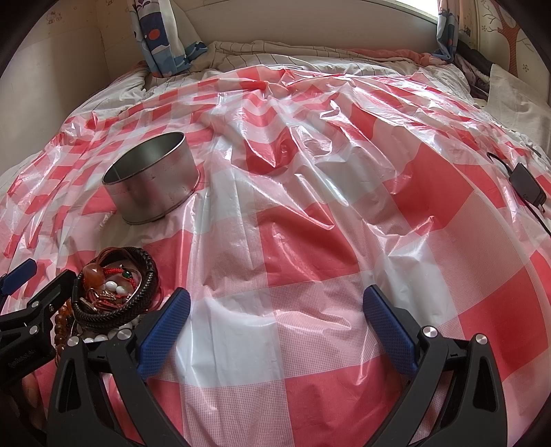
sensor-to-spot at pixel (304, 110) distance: 25.7 centimetres
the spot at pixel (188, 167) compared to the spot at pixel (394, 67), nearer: The spot at pixel (188, 167)
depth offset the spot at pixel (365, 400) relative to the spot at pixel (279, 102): -24.6 centimetres
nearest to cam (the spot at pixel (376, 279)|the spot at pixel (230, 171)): The spot at pixel (376, 279)
